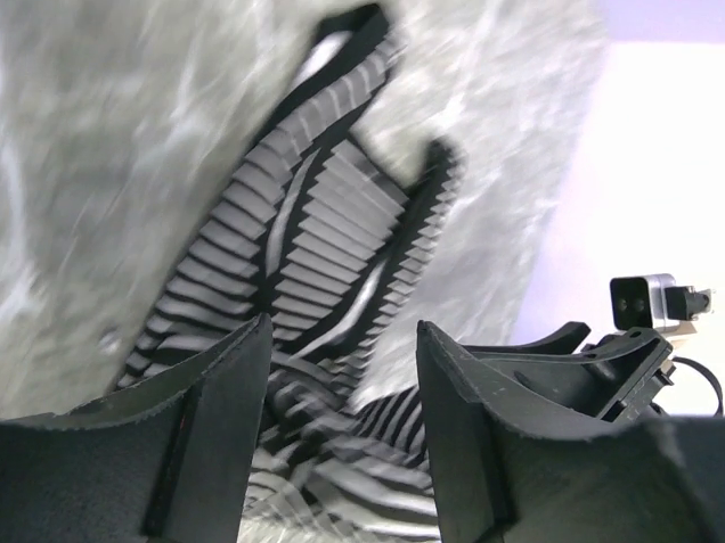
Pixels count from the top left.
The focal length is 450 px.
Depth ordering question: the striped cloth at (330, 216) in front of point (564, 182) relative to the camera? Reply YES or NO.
YES
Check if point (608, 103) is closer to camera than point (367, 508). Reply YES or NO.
NO
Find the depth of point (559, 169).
58.7 cm
